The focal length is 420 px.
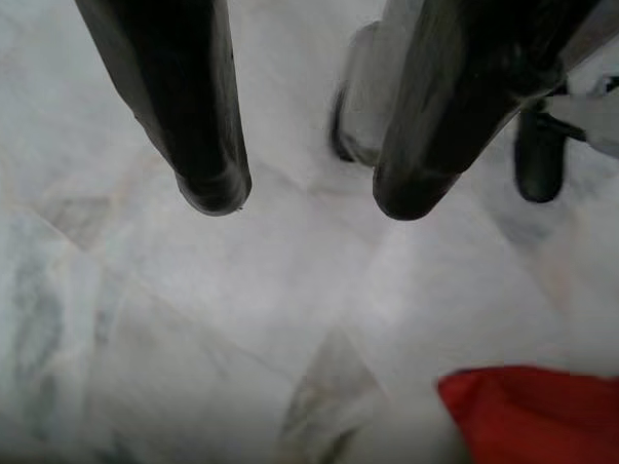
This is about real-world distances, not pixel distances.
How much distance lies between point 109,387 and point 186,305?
0.565 feet

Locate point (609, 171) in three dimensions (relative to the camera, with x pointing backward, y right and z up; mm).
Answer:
(-666, 482, 97)

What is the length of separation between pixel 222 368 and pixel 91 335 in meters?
0.208

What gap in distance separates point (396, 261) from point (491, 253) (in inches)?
6.08

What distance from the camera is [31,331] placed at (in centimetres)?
63.4

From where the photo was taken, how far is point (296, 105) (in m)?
0.663

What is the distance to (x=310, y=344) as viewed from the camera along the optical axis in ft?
2.113

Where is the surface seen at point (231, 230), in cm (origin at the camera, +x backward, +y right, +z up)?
(-64.8, -12.2, 0.3)

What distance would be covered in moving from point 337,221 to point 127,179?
338 millimetres

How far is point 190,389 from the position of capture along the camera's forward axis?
640 millimetres

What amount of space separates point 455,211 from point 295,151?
0.278m

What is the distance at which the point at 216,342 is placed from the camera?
64.0 centimetres

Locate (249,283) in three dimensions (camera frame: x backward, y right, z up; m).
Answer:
(-0.647, -0.092, -0.080)

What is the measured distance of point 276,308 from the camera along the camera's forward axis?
0.644 metres

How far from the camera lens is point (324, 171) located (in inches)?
26.46

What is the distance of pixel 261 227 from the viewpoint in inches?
25.67

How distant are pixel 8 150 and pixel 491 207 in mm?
767

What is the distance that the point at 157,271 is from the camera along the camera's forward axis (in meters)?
0.641
